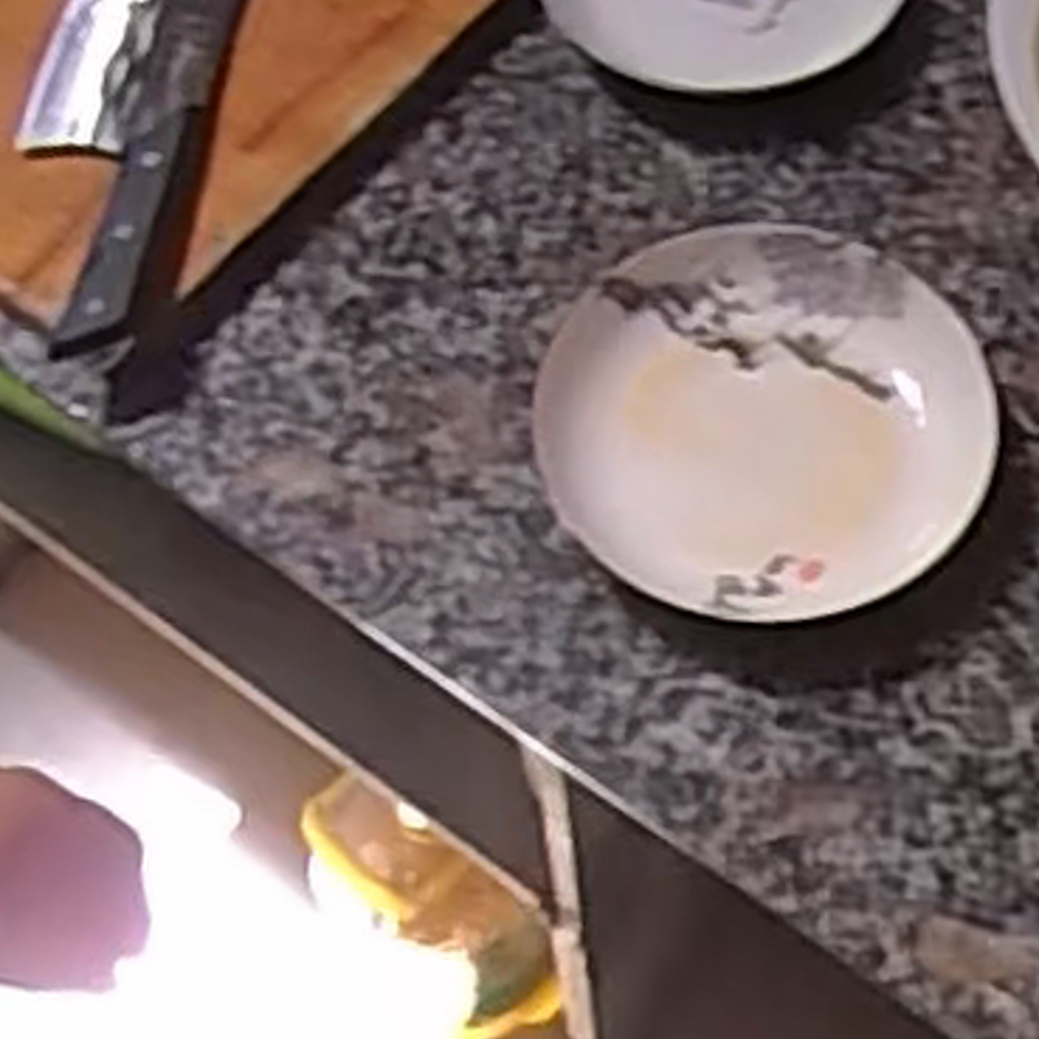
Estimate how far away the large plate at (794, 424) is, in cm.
79.1
